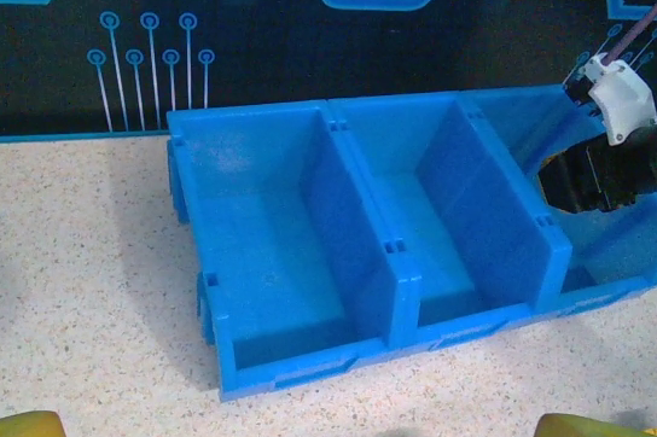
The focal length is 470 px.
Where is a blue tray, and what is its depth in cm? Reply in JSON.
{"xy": [371, 229], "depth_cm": 38.6}
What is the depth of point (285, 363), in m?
0.371
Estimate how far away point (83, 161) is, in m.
0.507
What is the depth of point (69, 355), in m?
0.400
